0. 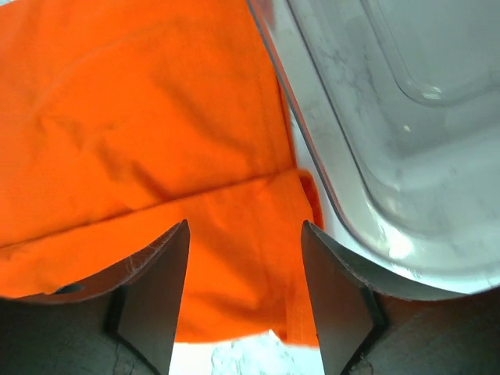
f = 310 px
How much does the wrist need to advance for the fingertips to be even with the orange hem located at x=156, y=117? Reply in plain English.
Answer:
114 mm or so.
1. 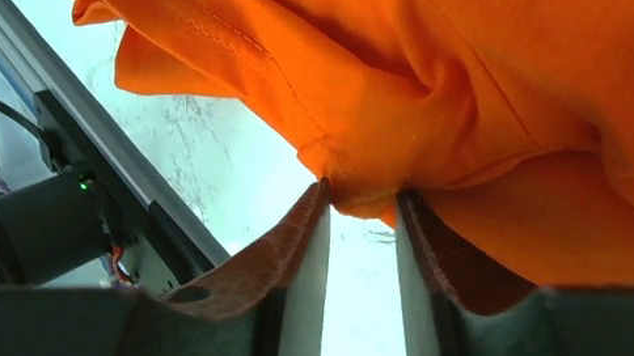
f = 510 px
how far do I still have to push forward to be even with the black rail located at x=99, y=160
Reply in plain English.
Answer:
Still 121 mm.
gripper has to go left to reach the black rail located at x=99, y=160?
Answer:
Yep.
